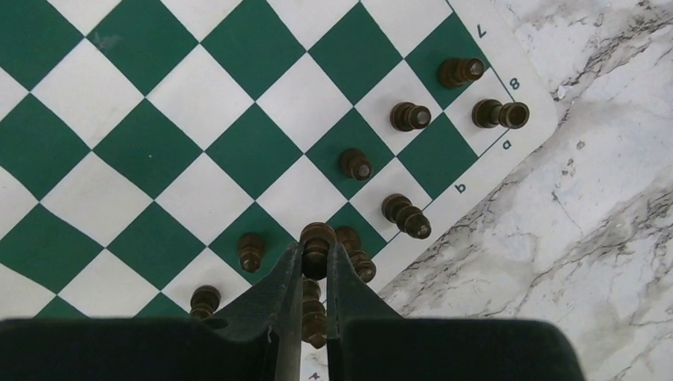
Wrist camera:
Estimate, in the real 3D scene, the distance from the spot at pixel column 499, row 212 to the spot at pixel column 48, row 221.
approx. 10.0 inches

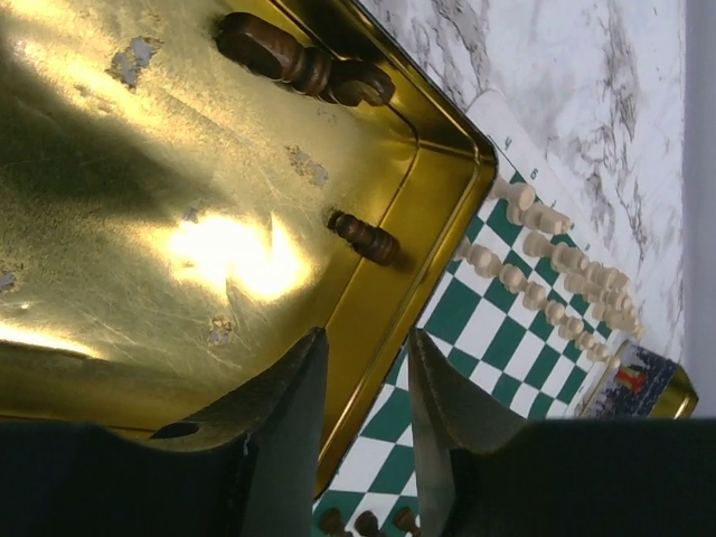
Estimate, in the real 3D scene, the distance from the spot at pixel column 241, row 44 to the spot at pixel column 219, row 260.
approx. 3.1 inches

